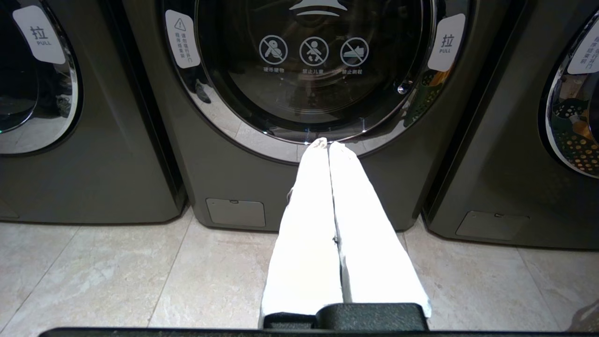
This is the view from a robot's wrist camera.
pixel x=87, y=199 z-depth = 868 millimeters
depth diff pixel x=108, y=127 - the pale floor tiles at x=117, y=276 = -137 millimeters
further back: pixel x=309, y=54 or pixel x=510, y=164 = pixel x=510, y=164
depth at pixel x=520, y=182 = 740 millimeters
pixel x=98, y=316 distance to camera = 773 millimeters
